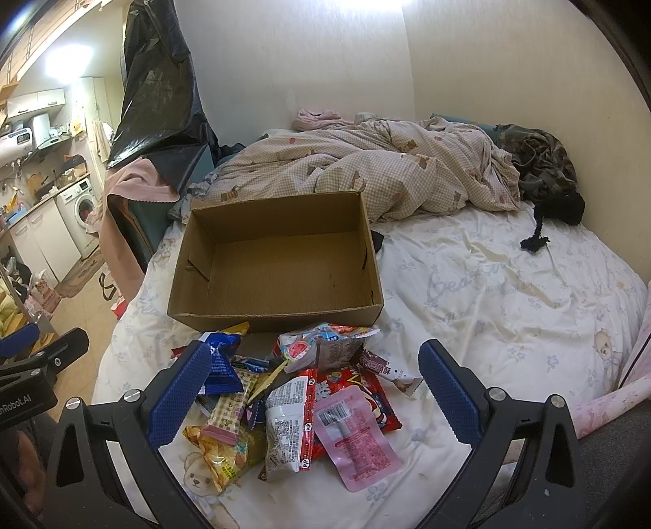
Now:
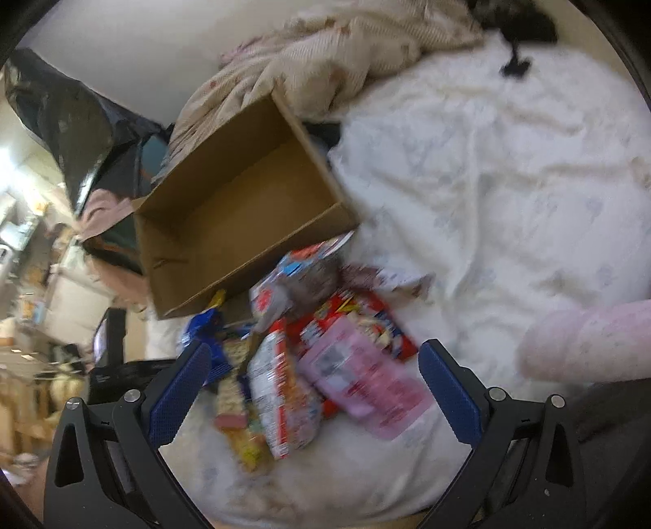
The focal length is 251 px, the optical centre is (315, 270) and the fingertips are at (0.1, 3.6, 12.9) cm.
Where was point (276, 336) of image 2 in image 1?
[307, 380]
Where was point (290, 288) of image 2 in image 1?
[320, 349]
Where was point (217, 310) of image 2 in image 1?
[239, 338]
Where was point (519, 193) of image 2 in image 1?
[500, 342]
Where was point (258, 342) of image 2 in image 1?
[285, 379]
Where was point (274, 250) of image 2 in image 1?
[316, 316]
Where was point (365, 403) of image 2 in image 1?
[347, 456]
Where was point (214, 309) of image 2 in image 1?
[237, 336]
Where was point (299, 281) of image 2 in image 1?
[329, 347]
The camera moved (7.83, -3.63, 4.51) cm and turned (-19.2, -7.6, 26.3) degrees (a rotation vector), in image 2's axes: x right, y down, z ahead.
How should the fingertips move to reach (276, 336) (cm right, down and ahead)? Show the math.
In image 1: (307, 380)
Lens distortion: small
With the camera's turn undone = (307, 380) rotated by (19.2, 7.6, -26.3) degrees = (367, 279)
Disparity in x = 367 − 276 = 91 px
Pixels from centre = 367 − 315 = 52 px
Depth = (focal length × move right − pixels from centre × move ahead) ÷ disparity = (251 × 7.83 − 52 × 4.51) ÷ 91 = (1965.33 − 234.52) ÷ 91 = 1730.81 ÷ 91 = 19.0 cm
Right of the camera ≈ -3.1 cm
Down from the camera ≈ 5.2 cm
Offset = (right, down, depth) − fingertips = (-3.1, 5.2, 19.0) − (0.1, 3.6, 12.9) = (-3.2, 1.6, 6.1) cm
Between the fingers? no
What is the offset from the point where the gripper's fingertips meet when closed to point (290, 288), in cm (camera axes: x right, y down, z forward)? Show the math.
In image 1: (320, 349)
Lens distortion: small
With the camera's turn undone = (320, 349) rotated by (19.2, 7.6, -26.3) degrees = (367, 248)
Disparity in x = 367 − 290 = 77 px
Pixels from centre = 367 − 315 = 52 px
Depth = (focal length × move right − pixels from centre × move ahead) ÷ disparity = (251 × 7.83 − 52 × 4.51) ÷ 77 = (1965.33 − 234.52) ÷ 77 = 1730.81 ÷ 77 = 22.5 cm
Right of the camera = (x − centre x) × depth ÷ focal length = (290 − 315) × 22.5 ÷ 251 = -2.2 cm
Down from the camera = (y − centre y) × depth ÷ focal length = (288 − 270) × 22.5 ÷ 251 = 1.6 cm
Offset = (right, down, depth) − fingertips = (-2.2, 1.6, 22.5) − (0.1, 3.6, 12.9) = (-2.3, -2.0, 9.6) cm
Between the fingers? no
